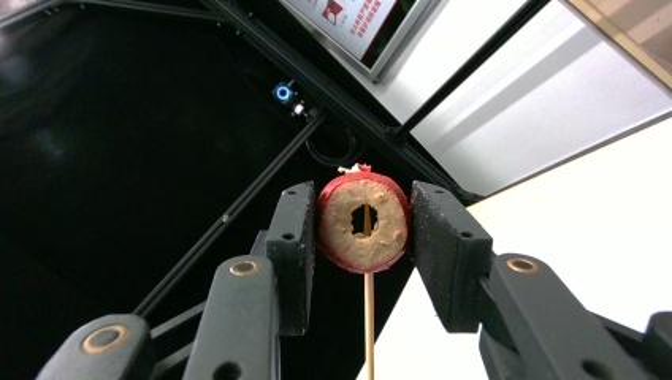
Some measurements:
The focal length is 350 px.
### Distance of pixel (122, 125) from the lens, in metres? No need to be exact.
1.26 m.

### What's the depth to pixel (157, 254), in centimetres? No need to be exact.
120 cm.

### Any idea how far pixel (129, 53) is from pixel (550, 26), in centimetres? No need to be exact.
159 cm.

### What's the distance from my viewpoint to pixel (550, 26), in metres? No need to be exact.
1.23 m.

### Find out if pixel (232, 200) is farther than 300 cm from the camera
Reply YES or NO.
NO.

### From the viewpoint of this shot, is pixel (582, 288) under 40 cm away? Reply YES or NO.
YES.

